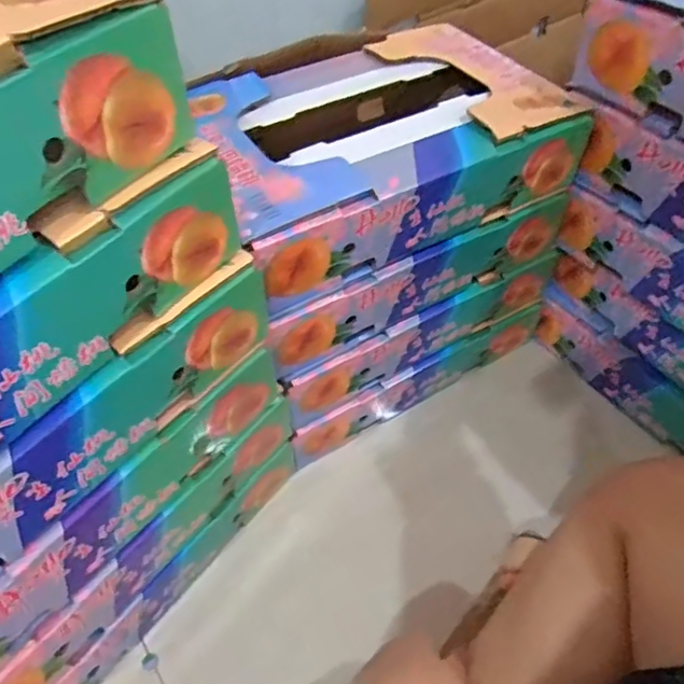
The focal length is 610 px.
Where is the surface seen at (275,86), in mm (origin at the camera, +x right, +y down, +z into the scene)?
(-73, -279, 662)

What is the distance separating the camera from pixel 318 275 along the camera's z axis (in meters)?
0.56

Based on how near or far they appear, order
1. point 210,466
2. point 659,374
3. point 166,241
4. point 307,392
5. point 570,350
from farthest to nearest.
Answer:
point 570,350, point 659,374, point 307,392, point 210,466, point 166,241

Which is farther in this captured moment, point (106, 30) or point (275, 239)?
point (275, 239)

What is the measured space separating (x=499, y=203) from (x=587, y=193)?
124 millimetres

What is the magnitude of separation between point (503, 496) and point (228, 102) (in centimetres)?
56.2

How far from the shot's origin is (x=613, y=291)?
0.76m

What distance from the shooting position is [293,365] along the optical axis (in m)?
0.63

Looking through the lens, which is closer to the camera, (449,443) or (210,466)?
(210,466)

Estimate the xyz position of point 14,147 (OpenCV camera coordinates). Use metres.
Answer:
(-0.164, -0.098, 0.303)

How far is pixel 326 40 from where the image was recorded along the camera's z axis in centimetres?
70.1

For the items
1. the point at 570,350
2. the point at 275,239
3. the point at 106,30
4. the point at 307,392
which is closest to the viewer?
the point at 106,30

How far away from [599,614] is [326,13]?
195.6cm

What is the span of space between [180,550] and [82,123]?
44.5 cm

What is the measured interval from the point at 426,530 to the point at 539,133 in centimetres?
47.5

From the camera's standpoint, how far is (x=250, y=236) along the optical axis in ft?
1.63

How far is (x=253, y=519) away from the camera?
0.73m

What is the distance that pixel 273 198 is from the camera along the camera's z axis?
20.45 inches

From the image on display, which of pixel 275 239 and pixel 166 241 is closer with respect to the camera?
pixel 166 241

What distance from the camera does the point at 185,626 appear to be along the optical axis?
0.65 meters

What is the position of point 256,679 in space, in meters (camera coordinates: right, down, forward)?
(-0.089, 0.354, 0.637)

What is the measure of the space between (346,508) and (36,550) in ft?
1.29

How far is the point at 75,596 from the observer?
19.67 inches
